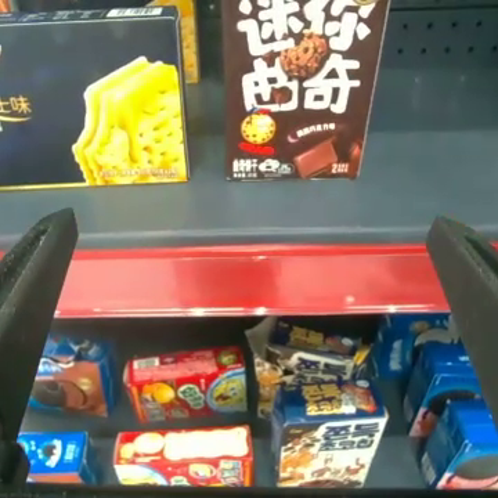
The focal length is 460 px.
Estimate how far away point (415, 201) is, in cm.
29.5
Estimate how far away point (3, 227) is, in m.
0.288
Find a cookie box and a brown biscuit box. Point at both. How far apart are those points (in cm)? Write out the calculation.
Cookie box: pixel (195, 457), depth: about 50.0 cm
Brown biscuit box: pixel (303, 43), depth: about 25.4 cm
Offset in the image plane: about 35.1 cm
Depth offset = 50.0 - 25.4 = 24.6 cm
Total distance = sqrt(offset in the image plane^2 + depth offset^2) = sqrt(35.1^2 + 24.6^2) = 42.9 cm
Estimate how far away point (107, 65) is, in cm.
26.2
